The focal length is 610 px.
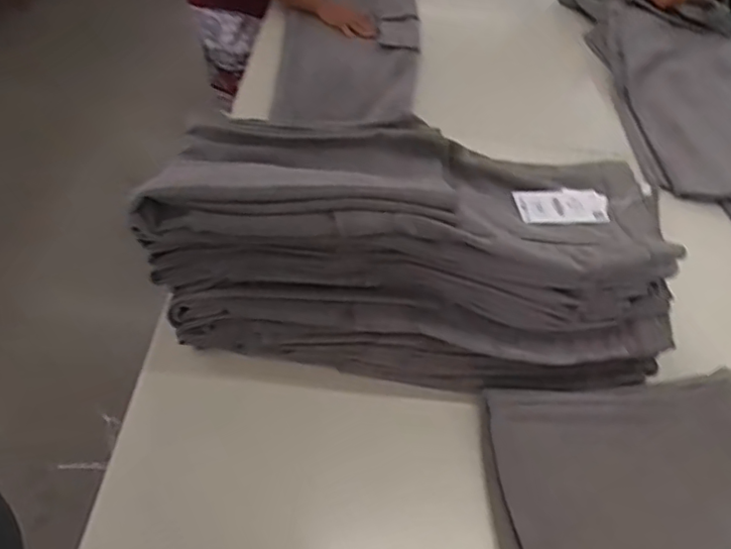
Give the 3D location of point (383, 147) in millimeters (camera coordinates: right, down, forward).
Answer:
(24, -173, 831)

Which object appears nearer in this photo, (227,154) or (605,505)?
(605,505)

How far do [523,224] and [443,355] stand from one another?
0.192m

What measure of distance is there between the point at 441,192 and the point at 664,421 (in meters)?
0.417

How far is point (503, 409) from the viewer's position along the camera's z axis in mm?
775

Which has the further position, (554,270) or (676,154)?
(676,154)

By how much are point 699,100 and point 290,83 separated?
2.790ft

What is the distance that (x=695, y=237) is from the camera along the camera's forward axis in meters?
1.119

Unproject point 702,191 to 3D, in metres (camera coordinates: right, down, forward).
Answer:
(0.619, -0.153, 1.141)

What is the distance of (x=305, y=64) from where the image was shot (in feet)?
4.445

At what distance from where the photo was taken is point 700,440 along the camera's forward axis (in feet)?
2.506

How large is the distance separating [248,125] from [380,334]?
0.353m

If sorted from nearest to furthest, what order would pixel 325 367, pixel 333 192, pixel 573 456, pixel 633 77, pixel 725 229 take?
pixel 333 192, pixel 573 456, pixel 325 367, pixel 725 229, pixel 633 77

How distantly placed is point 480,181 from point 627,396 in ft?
1.098

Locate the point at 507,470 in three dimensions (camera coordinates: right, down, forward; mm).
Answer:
(169, 234, 732)

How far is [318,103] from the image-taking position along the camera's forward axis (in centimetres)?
119.7

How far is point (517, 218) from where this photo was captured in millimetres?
759

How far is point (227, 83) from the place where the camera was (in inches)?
65.13

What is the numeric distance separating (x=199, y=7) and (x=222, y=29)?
8.0cm

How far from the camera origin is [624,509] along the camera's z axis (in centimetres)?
68.2

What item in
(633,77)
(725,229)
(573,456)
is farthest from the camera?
(633,77)

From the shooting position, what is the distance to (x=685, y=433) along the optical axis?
76.7 centimetres

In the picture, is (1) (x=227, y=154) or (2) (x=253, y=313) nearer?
(2) (x=253, y=313)
